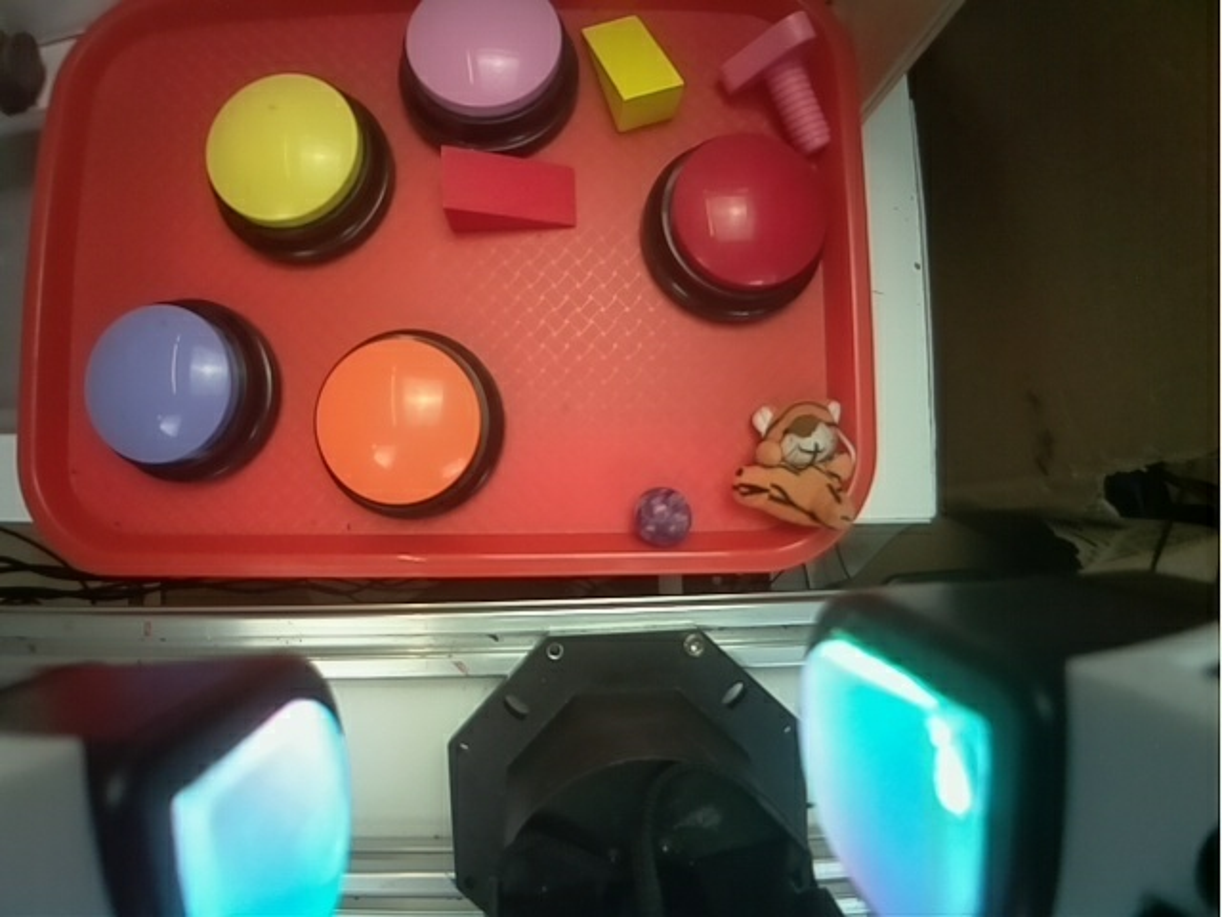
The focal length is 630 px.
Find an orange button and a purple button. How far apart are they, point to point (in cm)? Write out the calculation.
Orange button: at (400, 421), depth ≈ 27.3 cm
Purple button: at (165, 384), depth ≈ 26.9 cm
Offset in the image plane ≈ 10.6 cm
Depth offset = 27.3 - 26.9 = 0.4 cm
Total distance = √(offset in the image plane² + depth offset²) = √(10.6² + 0.4²) = 10.6 cm
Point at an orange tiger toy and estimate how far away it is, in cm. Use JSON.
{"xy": [797, 465], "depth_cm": 28.4}
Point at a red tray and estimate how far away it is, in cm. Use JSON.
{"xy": [575, 304], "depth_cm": 30.8}
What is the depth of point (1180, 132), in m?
0.216
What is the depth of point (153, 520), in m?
0.296
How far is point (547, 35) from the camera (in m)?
0.280
